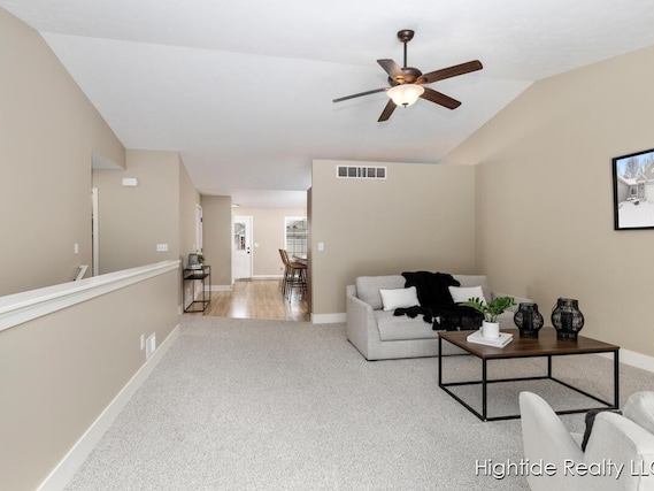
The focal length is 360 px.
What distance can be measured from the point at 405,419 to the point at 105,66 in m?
4.29

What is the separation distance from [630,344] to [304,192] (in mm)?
6348

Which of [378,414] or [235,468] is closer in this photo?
[235,468]

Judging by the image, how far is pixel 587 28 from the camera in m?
3.09

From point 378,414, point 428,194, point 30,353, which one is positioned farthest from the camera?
point 428,194

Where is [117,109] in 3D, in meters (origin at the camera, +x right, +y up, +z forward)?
(-2.59, 1.68, 4.35)

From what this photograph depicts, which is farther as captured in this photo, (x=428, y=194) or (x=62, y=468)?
(x=428, y=194)

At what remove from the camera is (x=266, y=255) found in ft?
37.0

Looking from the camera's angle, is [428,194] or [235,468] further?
[428,194]

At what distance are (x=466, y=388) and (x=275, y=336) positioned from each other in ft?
7.90

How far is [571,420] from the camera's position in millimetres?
2450

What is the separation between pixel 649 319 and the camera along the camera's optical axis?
11.1ft

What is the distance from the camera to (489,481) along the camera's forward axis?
1.81m

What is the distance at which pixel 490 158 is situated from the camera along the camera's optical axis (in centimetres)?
542

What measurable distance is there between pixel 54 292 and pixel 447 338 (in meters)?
2.62

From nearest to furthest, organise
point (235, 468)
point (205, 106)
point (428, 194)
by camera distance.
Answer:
point (235, 468) < point (205, 106) < point (428, 194)

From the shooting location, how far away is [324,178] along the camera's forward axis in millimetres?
5260

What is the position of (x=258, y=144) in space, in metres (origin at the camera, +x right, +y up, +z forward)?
(-1.04, 1.51, 5.34)

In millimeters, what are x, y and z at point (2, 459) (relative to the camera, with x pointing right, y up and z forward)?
(-1213, -799, 1299)

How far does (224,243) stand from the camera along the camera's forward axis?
886cm

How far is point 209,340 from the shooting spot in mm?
4331

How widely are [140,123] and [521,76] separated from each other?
186 inches

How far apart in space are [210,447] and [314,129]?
4.07m
